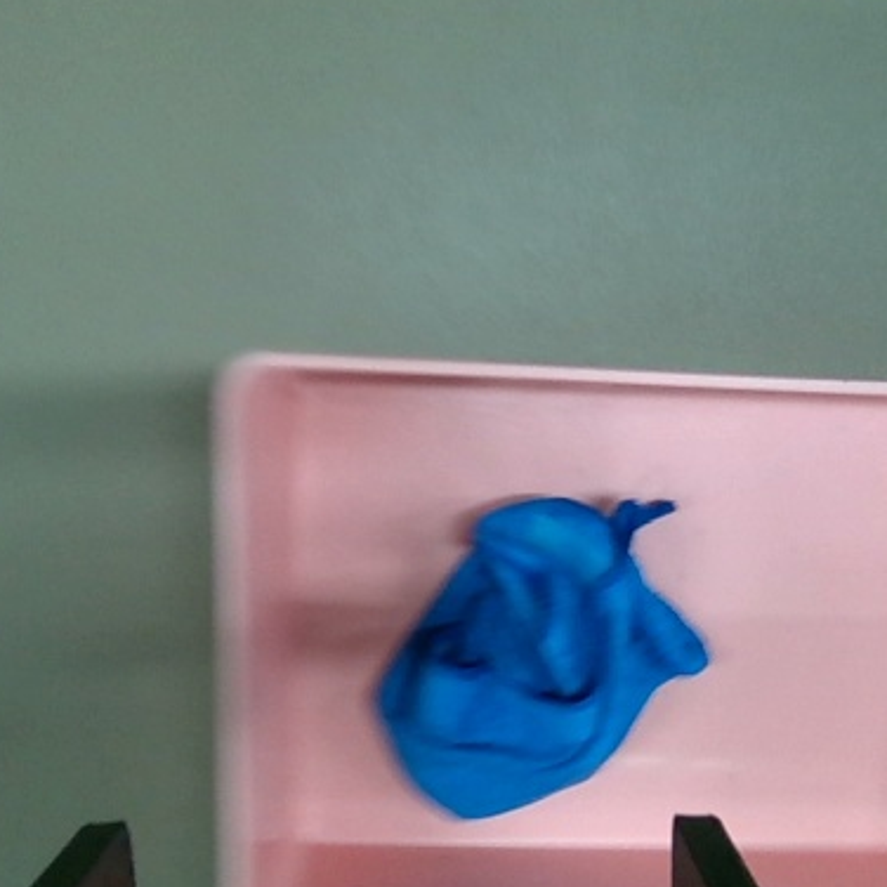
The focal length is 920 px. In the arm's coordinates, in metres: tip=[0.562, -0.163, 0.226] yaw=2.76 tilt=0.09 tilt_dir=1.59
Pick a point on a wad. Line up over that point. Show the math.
Wad: at (534, 654)
Where the gripper would land: (413, 533)
Offset right in the picture ≈ 0.049 m
Offset up in the picture ≈ -0.043 m
Picture right, in the arm's axes = (cos(yaw), sin(yaw)) = (cos(2.76), sin(2.76)) = (-0.928, 0.372)
Picture up, in the arm's axes = (-sin(yaw), cos(yaw)) = (-0.372, -0.928)
Move = offset right · picture right + offset up · picture up = 0.049 · (-0.928, 0.372) + (-0.043) · (-0.372, -0.928) = (-0.029, 0.058) m
Target = tip + move = (0.562, -0.163) + (-0.029, 0.058) = (0.533, -0.105) m
Length of the move = √((-0.029)² + 0.058²) = 0.065 m
Lined up before moving (within 0.02 m)? 0.065 ≥ 0.02, so no
